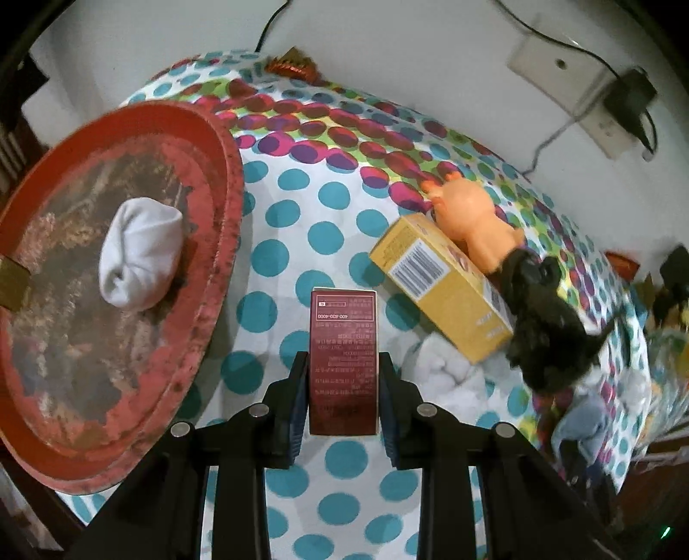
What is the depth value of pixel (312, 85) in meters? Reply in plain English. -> Relative to the camera, pixel (312, 85) sits at a depth of 0.242 meters.
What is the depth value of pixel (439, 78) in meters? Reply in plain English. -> Relative to the camera, pixel (439, 78) sits at a depth of 0.206 meters.
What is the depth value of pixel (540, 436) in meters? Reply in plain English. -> Relative to the camera, pixel (540, 436) sits at a depth of 0.150 meters.
